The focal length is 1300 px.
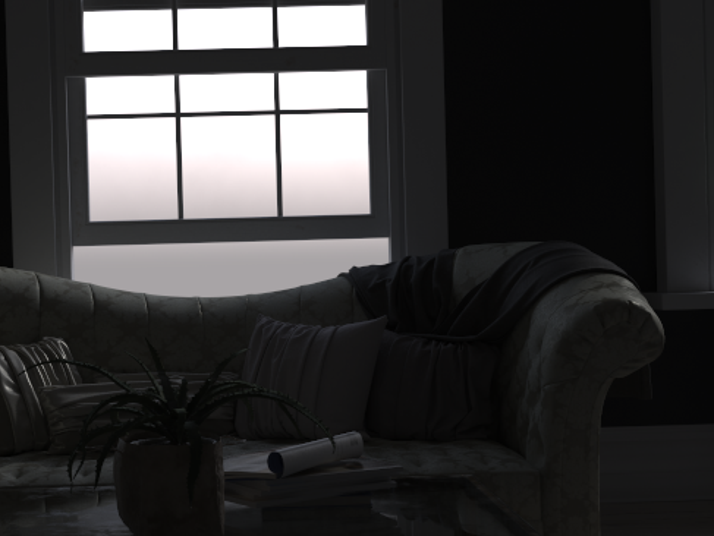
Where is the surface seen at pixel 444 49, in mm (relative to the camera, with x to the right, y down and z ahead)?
(378, -952, 5702)

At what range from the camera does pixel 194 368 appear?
16.0 feet

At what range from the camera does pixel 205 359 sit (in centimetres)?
490

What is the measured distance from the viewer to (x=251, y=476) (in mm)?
2593

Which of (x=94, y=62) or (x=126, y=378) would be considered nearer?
(x=126, y=378)

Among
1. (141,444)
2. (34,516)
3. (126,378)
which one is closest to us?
(141,444)

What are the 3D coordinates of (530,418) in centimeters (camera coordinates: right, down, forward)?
(56, 49, 428)

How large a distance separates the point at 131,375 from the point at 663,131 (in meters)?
2.52

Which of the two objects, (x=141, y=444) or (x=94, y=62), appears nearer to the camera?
(x=141, y=444)

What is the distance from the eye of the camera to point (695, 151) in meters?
5.66

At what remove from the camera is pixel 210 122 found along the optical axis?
557cm

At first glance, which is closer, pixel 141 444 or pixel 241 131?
pixel 141 444

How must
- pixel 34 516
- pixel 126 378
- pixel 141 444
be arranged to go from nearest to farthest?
1. pixel 141 444
2. pixel 34 516
3. pixel 126 378

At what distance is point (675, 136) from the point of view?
18.6ft

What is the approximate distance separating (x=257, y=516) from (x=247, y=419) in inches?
80.5

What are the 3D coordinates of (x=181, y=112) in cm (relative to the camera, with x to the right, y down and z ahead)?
(-76, -67, 556)

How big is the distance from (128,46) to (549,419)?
2.54 metres

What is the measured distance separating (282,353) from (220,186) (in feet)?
3.86

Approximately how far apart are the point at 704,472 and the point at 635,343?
6.44ft

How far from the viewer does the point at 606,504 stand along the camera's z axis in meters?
5.70

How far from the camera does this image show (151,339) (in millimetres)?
4904

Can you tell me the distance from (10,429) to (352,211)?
190 centimetres

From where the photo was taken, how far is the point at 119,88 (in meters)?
5.53
